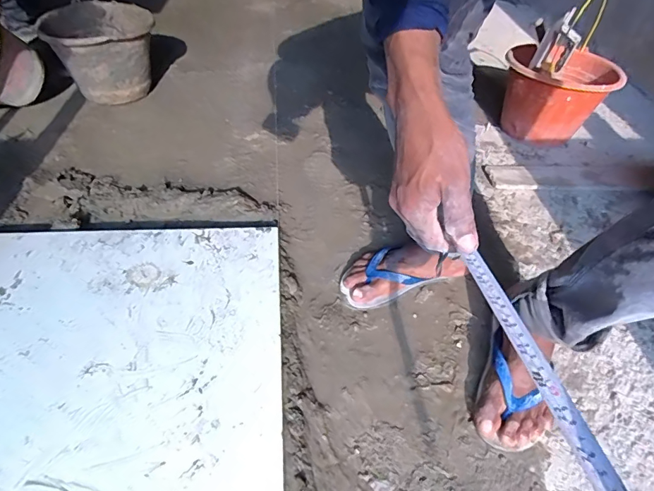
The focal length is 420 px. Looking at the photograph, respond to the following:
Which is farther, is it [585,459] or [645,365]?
[645,365]

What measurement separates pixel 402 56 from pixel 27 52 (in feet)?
3.496

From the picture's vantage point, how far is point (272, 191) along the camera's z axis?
932mm

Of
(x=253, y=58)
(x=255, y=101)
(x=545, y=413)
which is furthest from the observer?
(x=253, y=58)

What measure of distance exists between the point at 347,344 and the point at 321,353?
4.6cm

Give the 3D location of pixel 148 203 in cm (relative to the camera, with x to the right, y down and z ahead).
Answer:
(-36.8, -8.6, 85.0)

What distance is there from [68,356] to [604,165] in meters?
1.239

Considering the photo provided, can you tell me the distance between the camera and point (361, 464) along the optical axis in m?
0.548

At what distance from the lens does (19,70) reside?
3.276ft

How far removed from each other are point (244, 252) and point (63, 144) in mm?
607

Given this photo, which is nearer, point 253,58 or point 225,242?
point 225,242

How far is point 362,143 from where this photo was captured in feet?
3.504

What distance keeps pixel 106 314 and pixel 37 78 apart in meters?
0.778

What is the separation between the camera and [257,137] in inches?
42.21

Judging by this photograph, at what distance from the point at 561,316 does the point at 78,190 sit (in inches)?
35.70

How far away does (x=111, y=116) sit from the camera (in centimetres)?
109.6

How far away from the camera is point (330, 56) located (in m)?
1.470

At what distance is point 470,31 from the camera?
498mm

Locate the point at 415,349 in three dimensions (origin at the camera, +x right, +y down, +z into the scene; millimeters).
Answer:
(145, 171, 679)

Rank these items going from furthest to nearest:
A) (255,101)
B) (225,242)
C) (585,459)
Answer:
(255,101), (225,242), (585,459)

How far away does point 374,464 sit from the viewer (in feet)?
1.801

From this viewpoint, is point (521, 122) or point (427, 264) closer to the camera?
point (427, 264)

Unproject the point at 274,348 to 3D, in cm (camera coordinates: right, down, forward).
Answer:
(-8.0, 15.4, 61.8)
